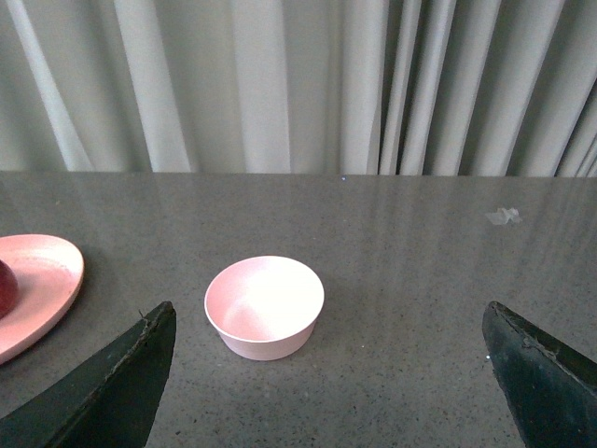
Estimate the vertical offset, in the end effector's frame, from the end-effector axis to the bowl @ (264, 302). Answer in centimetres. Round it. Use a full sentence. The up/down offset of the bowl @ (264, 302) from the tool axis, in the tool frame, is 22cm down.
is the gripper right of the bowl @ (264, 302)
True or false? true
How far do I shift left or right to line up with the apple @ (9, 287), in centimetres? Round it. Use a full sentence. To be in line with the apple @ (9, 287), the fingertips should slide 32cm left.
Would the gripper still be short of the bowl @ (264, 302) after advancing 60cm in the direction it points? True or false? false
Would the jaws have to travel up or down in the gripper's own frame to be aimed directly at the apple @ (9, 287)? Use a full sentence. In the gripper frame, the vertical direction toward the apple @ (9, 287) is down.
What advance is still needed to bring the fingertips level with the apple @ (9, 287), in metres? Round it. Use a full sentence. In the pointing direction, the distance still to close between the jaws and the apple @ (9, 287) is 0.23m.
